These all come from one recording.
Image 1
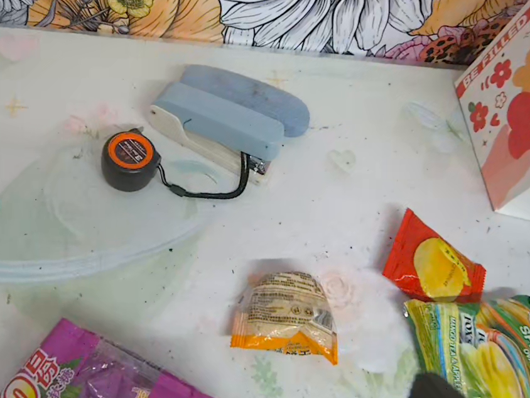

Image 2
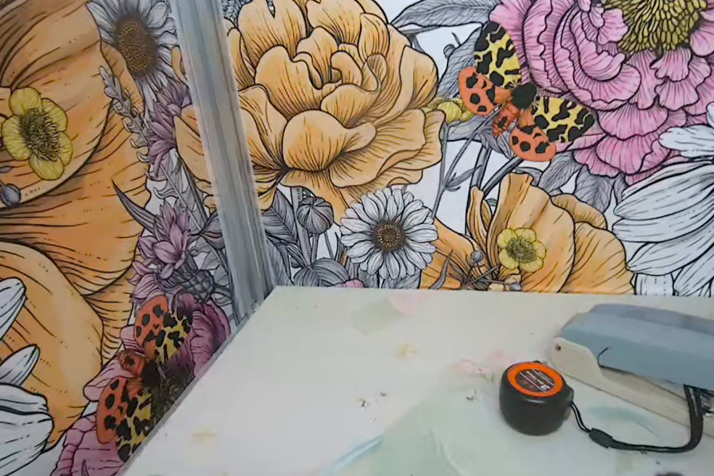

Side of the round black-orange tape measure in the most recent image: right.
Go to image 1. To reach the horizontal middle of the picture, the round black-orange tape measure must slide right.
